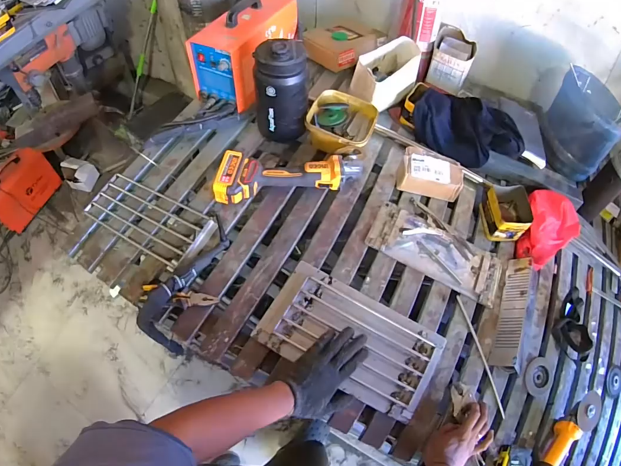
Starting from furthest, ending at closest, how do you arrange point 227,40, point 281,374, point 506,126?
point 506,126 → point 227,40 → point 281,374

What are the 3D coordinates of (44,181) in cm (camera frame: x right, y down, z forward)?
(-149.5, -27.8, 164.9)

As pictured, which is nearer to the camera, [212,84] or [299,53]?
[299,53]

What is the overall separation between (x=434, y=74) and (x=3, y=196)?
2.171m

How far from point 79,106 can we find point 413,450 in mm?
1633

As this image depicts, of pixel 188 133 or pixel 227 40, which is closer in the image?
pixel 227 40

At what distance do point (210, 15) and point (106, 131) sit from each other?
1.100 m

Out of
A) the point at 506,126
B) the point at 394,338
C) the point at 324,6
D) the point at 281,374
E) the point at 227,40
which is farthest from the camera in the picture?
the point at 324,6

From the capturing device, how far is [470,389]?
692 millimetres

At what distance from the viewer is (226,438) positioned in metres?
0.463

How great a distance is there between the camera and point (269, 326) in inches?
28.74

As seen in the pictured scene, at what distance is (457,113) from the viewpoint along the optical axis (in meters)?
0.968

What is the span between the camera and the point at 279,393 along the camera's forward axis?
1.928ft

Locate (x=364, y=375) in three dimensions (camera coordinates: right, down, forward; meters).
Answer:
(0.119, 0.280, 0.685)

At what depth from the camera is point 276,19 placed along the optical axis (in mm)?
949

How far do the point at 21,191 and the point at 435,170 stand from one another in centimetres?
202.8

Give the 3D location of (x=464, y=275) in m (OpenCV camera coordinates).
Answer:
(0.383, 0.105, 0.831)

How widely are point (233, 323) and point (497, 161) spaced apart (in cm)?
82.9

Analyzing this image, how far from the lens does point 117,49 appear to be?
5.607ft

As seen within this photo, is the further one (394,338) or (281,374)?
(394,338)

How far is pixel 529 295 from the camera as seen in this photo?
76.1 cm

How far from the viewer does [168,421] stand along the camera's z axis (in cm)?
41.8

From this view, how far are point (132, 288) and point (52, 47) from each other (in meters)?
1.164
